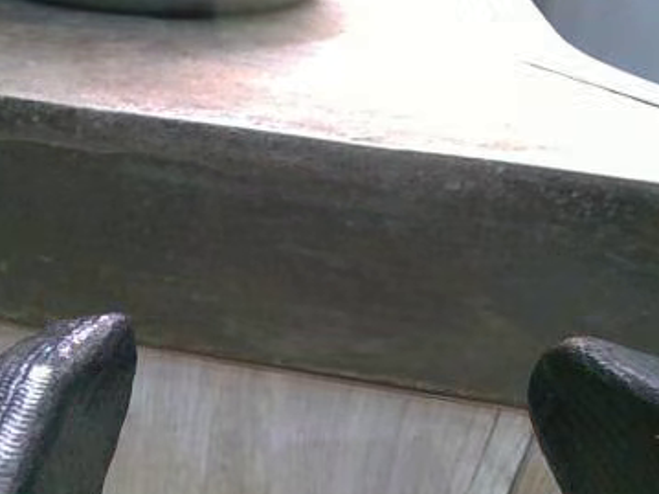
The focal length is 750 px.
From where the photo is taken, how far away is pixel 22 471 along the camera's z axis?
62mm

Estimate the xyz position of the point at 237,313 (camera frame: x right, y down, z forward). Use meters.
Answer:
(-0.028, 0.020, 0.223)

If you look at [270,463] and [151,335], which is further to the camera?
[270,463]

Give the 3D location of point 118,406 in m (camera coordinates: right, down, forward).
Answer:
(-0.027, 0.020, 0.093)

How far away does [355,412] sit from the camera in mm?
263

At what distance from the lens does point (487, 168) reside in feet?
0.642

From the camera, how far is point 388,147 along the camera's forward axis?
7.69 inches

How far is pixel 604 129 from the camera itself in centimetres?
22.7

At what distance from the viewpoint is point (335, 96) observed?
22.6 cm

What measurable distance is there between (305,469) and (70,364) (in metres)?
0.215

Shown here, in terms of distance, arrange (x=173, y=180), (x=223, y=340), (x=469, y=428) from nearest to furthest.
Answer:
(x=173, y=180)
(x=223, y=340)
(x=469, y=428)

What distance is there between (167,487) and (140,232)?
0.425 feet

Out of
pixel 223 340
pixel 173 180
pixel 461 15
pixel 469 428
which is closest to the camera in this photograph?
pixel 173 180

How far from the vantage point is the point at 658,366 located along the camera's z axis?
3.40 inches

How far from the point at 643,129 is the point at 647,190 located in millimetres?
43

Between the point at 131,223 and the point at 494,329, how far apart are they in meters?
0.109

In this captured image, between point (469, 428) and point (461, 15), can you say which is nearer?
point (469, 428)

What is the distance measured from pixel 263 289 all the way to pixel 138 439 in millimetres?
103

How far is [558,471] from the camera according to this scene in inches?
3.79

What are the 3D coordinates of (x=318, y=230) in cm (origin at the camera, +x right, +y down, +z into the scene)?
(-0.3, -0.4, 20.7)

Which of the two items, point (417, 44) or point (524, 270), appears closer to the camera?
point (524, 270)

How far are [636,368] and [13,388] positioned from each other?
6.7 cm

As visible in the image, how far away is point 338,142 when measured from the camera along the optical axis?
7.69 inches
